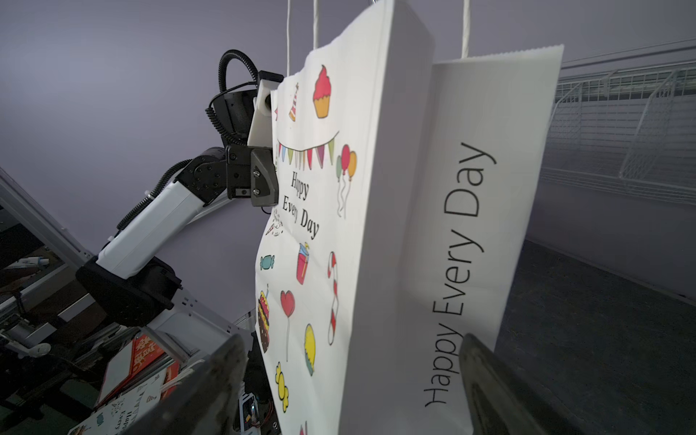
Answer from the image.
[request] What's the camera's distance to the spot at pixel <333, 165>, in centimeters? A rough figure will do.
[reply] The spot at pixel <333, 165> sits about 12 centimetres away.
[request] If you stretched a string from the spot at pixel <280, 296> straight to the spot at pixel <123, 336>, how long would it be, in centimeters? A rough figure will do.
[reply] approx 124 centimetres
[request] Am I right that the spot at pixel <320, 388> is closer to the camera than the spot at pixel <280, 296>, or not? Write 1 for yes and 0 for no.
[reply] 1
